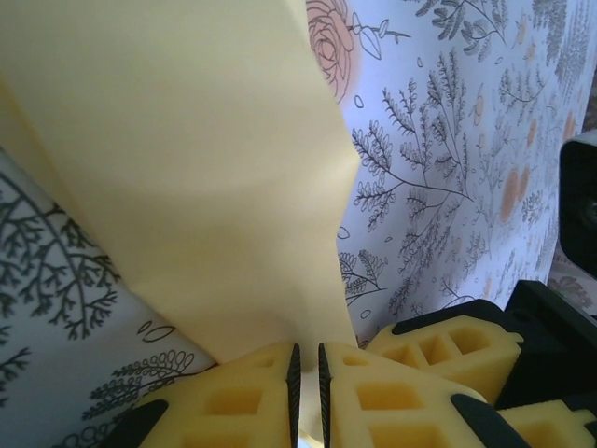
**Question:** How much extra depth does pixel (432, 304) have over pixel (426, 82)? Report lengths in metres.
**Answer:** 0.051 metres.

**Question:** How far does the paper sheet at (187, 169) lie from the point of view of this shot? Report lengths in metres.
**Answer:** 0.065 metres.

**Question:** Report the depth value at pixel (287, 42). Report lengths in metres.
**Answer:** 0.076 metres.

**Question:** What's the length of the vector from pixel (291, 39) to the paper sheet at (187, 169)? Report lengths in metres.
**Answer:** 0.036 metres.

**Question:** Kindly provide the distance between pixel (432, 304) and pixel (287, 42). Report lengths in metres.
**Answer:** 0.145 metres.

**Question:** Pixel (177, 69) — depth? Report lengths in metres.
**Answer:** 0.060 metres.

